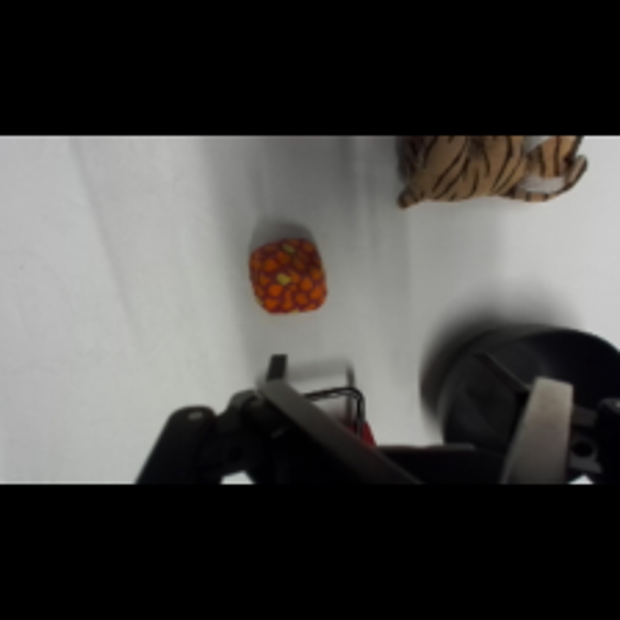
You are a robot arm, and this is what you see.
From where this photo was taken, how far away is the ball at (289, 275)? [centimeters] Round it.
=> 26cm
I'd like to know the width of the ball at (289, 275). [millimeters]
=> 60mm
